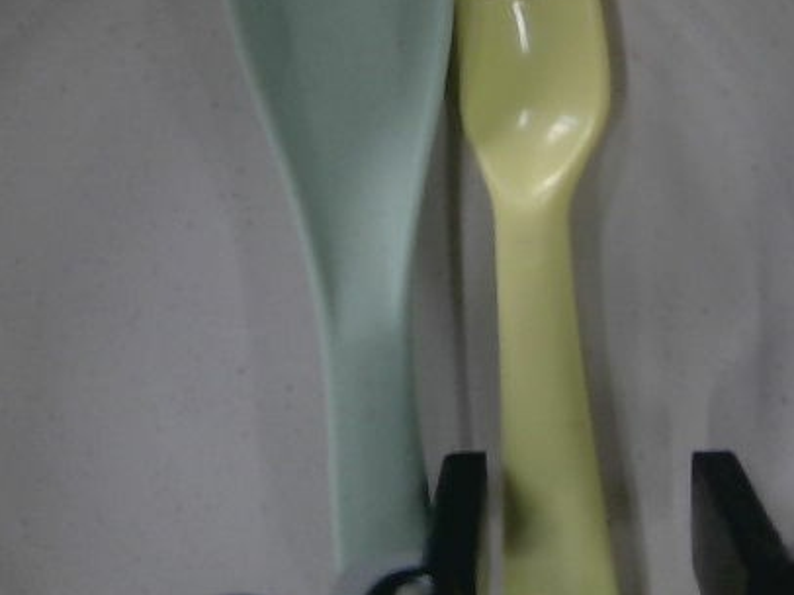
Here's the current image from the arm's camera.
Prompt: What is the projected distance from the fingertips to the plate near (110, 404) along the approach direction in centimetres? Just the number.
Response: 0.7

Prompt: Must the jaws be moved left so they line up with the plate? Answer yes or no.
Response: yes

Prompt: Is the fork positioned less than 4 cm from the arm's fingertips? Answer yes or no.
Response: no

